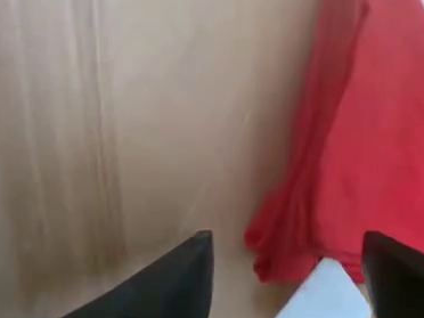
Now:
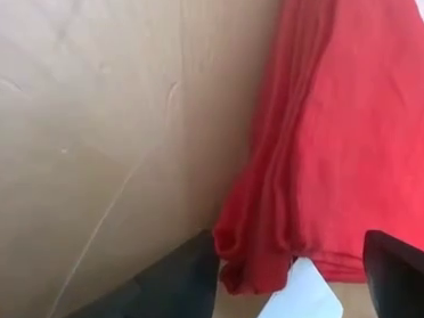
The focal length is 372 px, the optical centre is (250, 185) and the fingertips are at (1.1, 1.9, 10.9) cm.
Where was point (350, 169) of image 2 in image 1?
[376, 184]
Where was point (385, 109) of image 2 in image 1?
[412, 129]
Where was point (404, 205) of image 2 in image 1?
out of view
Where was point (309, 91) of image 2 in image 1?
[331, 123]
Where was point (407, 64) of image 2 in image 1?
out of view
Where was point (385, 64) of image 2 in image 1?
[410, 89]
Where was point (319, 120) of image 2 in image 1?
[342, 145]
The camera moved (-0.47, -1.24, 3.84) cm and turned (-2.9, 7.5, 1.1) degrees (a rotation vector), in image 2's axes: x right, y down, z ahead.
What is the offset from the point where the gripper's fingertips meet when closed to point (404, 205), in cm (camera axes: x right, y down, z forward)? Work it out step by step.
In image 1: out of view, so can't triangulate
Estimated depth ≈ 17.3 cm
Right of the camera = (x − centre x) × depth / focal length = (404 − 250) × 17.3 / 372 = 7.2 cm
Down from the camera = (y − centre y) × depth / focal length = (205 − 185) × 17.3 / 372 = 0.9 cm
Offset = (right, down, depth) − fingertips = (7.2, 0.9, 17.3) − (1.1, 1.9, 10.9) = (6.1, -1.0, 6.4) cm
Would the fingertips close on that exact spot? no
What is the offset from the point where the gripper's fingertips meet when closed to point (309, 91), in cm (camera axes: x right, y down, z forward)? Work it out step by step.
In image 1: (331, 123)
Lens distortion: small
Corrected for the turn = (331, 123) rotated by (2.9, -7.5, -1.1) degrees = (280, 104)
Shift in x = 280 − 309 = -29 px
Pixels from centre = 280 − 250 = 30 px
Depth = (focal length × move right − pixels from centre × move ahead) / shift = (372 × (-0.47) − 30 × 3.84) / (-29) = (-174.84 − 115.2) / (-29) = -290.04 / (-29) = 10.0 cm
Right of the camera = (x − centre x) × depth / focal length = (309 − 250) × 10.0 / 372 = 1.6 cm
Down from the camera = (y − centre y) × depth / focal length = (91 − 185) × 10.0 / 372 = -2.5 cm
Offset = (right, down, depth) − fingertips = (1.6, -2.5, 10.0) − (1.1, 1.9, 10.9) = (0.5, -4.4, -0.9) cm
Would the fingertips close on that exact spot? no
